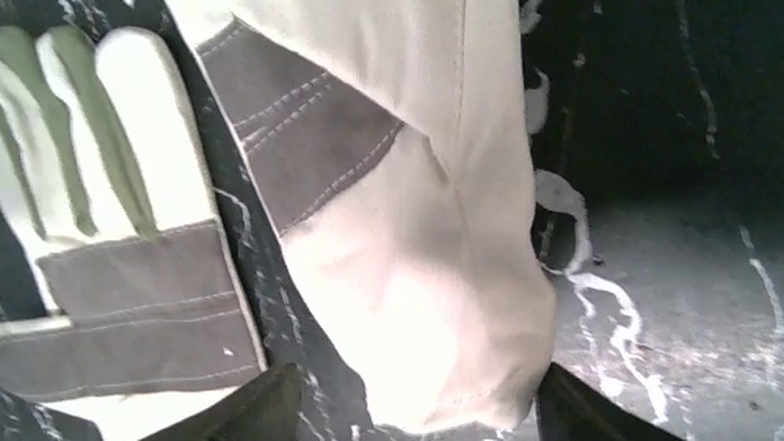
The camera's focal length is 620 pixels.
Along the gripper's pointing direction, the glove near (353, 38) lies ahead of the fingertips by 0.072 metres.
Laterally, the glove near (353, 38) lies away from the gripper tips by 0.017 metres left.
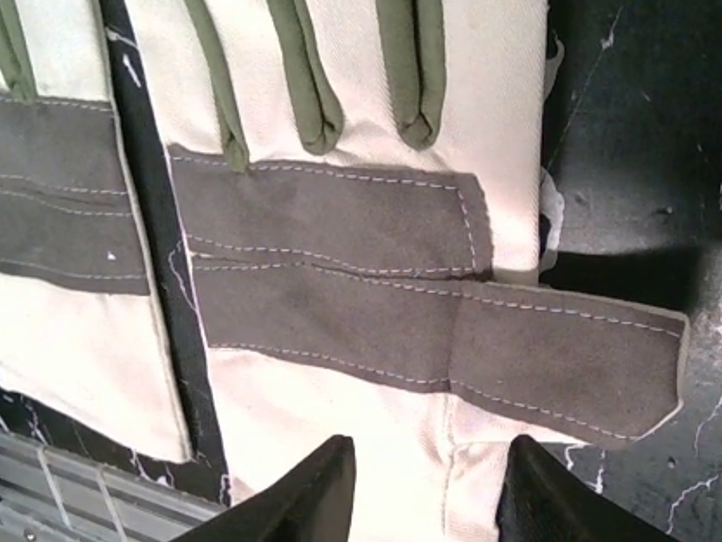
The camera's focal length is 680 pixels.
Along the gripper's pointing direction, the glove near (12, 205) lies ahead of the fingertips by 0.144 metres.
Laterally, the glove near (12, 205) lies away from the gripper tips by 0.174 metres left.
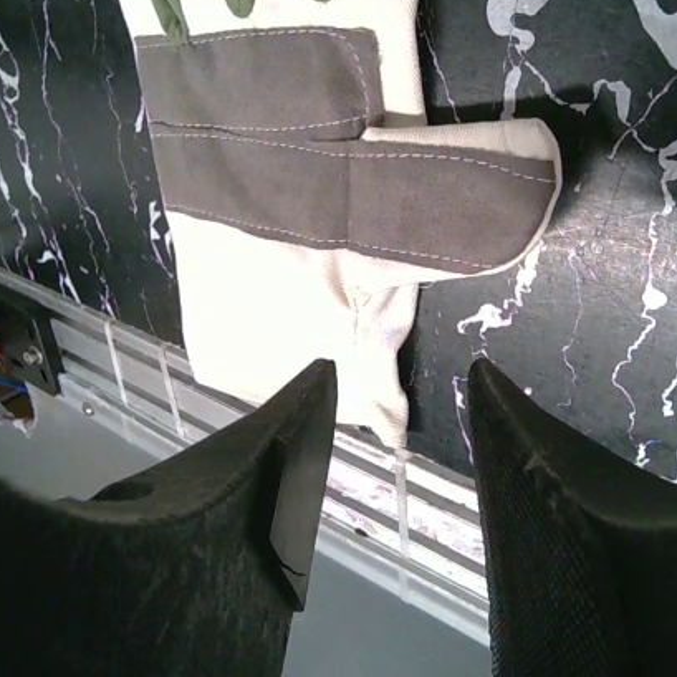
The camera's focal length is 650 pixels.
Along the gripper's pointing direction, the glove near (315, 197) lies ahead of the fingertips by 0.091 metres.
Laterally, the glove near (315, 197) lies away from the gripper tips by 0.032 metres left.
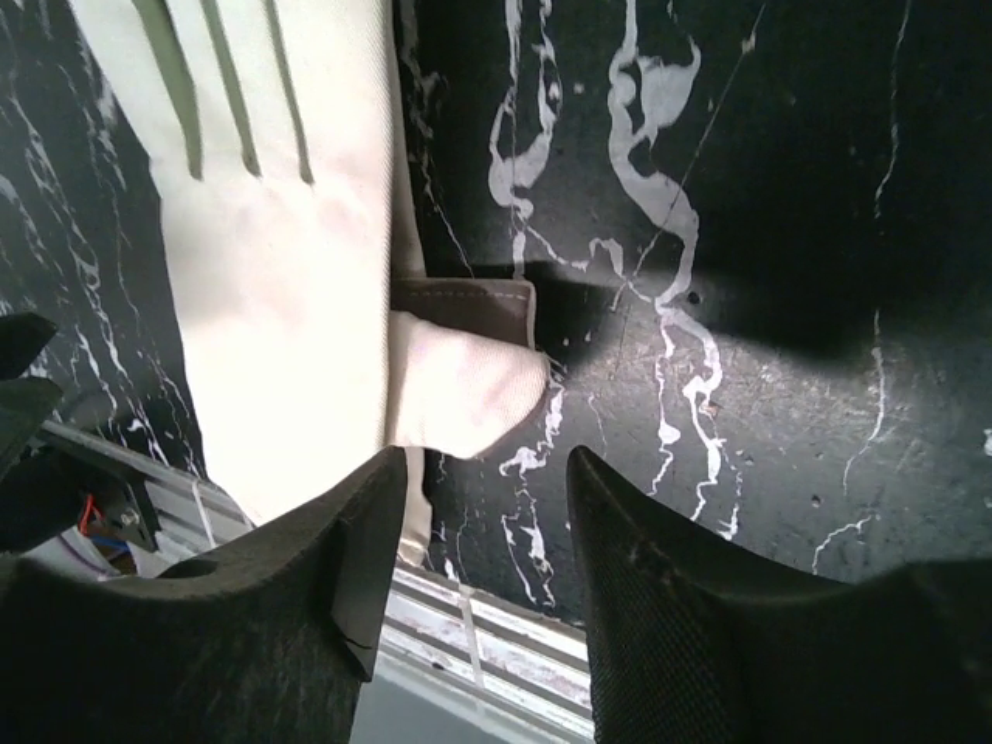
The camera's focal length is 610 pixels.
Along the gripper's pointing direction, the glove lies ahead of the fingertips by 0.102 metres.
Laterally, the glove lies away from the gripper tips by 0.071 metres left.
